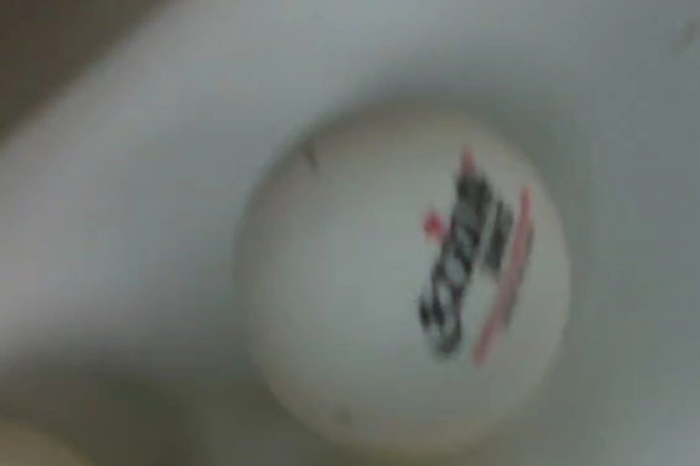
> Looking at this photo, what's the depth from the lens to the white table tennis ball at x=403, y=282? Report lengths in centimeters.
11.7
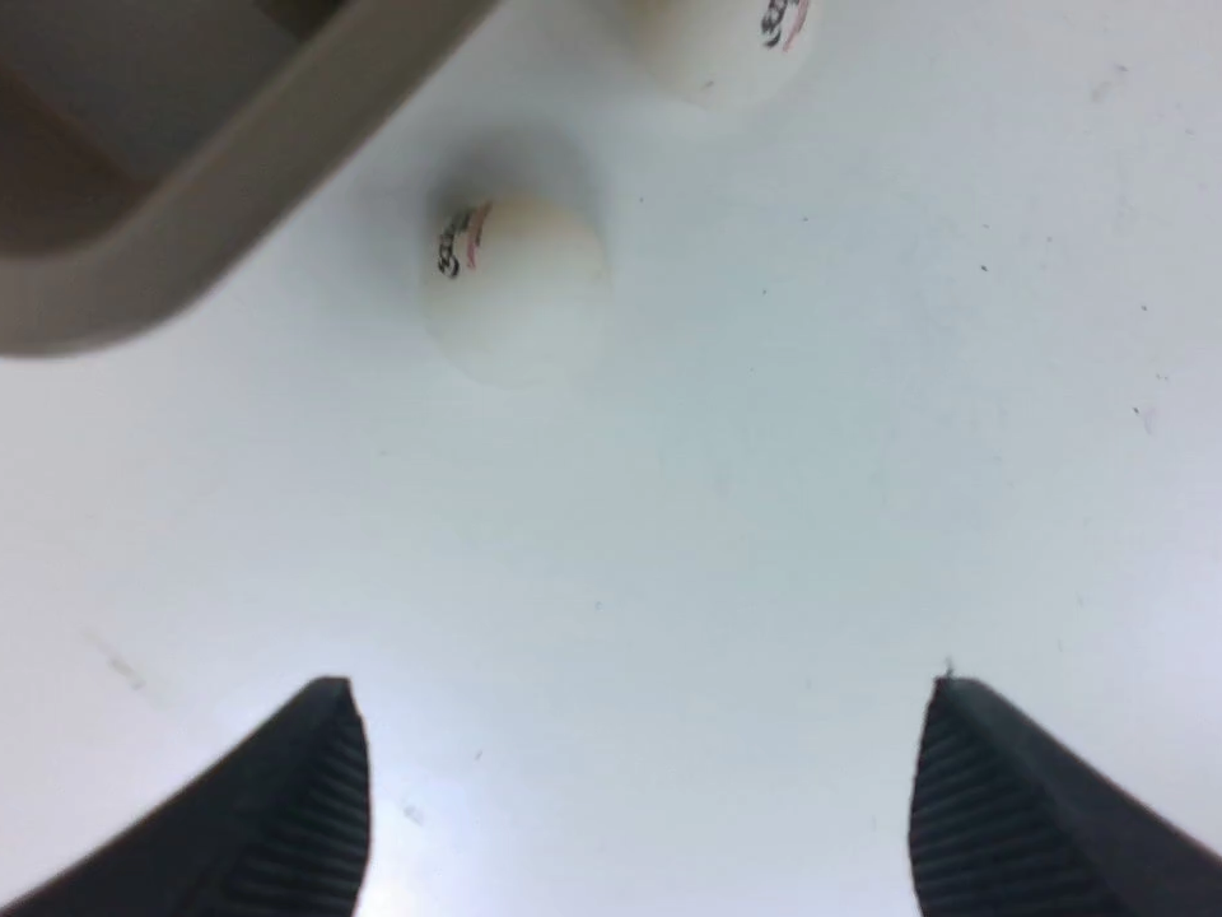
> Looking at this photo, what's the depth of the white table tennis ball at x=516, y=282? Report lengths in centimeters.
24.9
